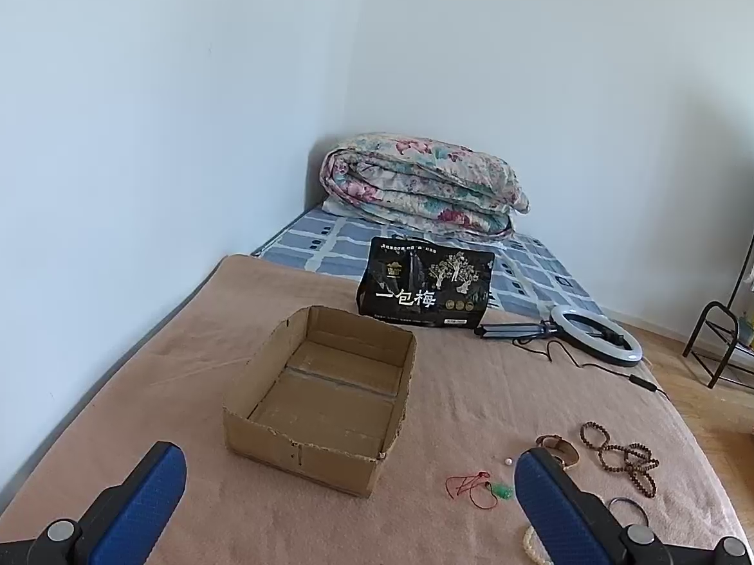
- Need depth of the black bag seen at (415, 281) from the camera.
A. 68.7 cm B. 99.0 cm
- A
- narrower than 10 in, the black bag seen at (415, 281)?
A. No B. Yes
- B
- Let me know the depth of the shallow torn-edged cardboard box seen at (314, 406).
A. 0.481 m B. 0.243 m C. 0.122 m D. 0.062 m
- A
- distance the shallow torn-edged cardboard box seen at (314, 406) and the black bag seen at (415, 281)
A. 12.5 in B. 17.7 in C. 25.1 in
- A
